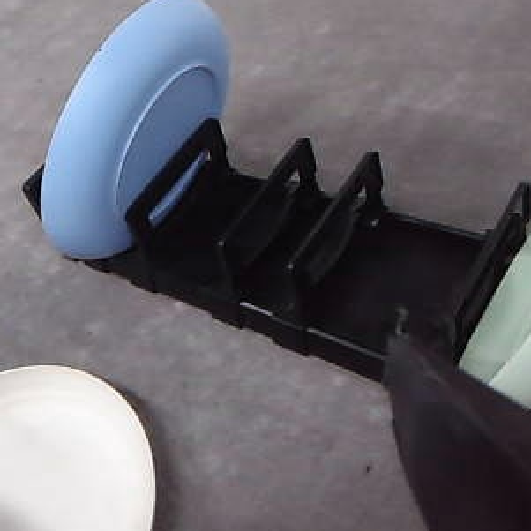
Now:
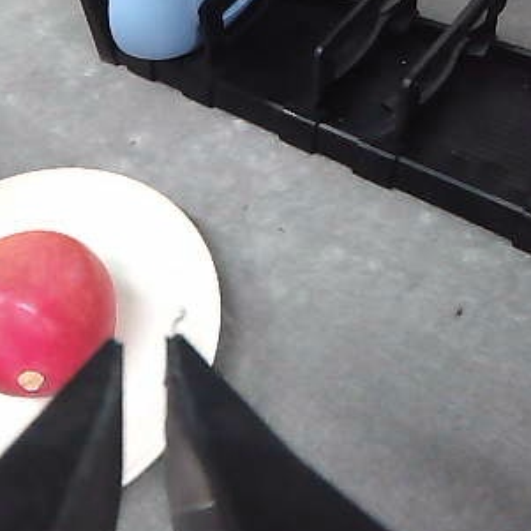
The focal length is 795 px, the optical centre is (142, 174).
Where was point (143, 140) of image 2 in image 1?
[99, 329]
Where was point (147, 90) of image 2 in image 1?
[102, 282]
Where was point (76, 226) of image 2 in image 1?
[39, 419]
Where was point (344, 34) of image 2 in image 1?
[245, 226]
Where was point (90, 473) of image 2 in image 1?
on the gripper
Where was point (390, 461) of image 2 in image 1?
out of view
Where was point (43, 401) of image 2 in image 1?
out of view
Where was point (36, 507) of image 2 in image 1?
on the gripper
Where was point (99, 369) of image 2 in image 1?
on the gripper
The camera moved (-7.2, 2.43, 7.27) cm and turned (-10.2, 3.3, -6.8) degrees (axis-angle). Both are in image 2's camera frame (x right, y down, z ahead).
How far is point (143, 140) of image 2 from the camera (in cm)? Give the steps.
Same point in image 1: (99, 329)
Lens distortion: small
Corrected for the turn = (99, 329) rotated by (10.2, -3.3, 6.8) degrees = (45, 178)
Disparity in x = 45 − 143 = -98 px
Pixels from centre = 45 − 142 = -97 px
Depth = (focal length × move right − pixels from centre × move ahead) / disparity = (795 × (-7.2) − (-97) × 7.27) / (-98) = (-5724 − (-705.19)) / (-98) = -5018.81 / (-98) = 51.2 cm
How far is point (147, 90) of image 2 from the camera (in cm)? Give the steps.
Same point in image 1: (102, 282)
Lens distortion: small
Corrected for the turn = (102, 282) rotated by (10.2, -3.3, 6.8) degrees = (52, 132)
Disparity in x = 52 − 147 = -95 px
Pixels from centre = 52 − 142 = -90 px
Depth = (focal length × move right − pixels from centre × move ahead) / disparity = (795 × (-7.2) − (-90) × 7.27) / (-95) = (-5724 − (-654.3)) / (-95) = -5069.7 / (-95) = 53.4 cm
